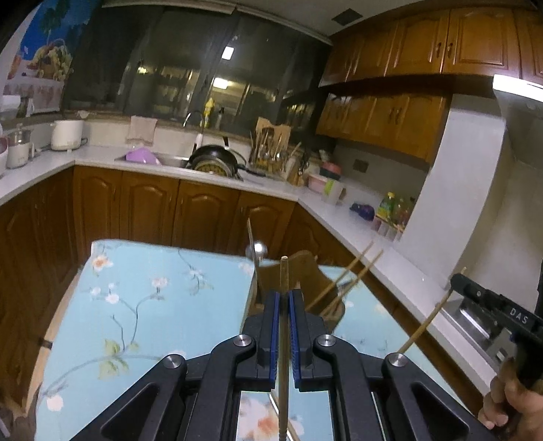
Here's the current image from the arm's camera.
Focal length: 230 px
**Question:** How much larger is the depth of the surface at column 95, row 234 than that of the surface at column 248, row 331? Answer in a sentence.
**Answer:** The distance from the camera to the surface at column 95, row 234 minus the distance to the surface at column 248, row 331 comes out to 100.6 cm.

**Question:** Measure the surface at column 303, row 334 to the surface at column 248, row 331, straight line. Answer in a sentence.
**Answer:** Measured in 3D, the distance from the surface at column 303, row 334 to the surface at column 248, row 331 is 2.2 cm.

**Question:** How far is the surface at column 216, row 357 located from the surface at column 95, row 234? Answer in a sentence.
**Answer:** The estimated distance from the surface at column 95, row 234 to the surface at column 216, row 357 is 145.0 cm.

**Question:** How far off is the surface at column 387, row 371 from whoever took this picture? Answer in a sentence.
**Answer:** The camera is separated from the surface at column 387, row 371 by 5.7 cm.

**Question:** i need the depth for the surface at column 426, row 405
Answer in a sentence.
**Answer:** From the lens, the surface at column 426, row 405 is about 4.2 cm away.

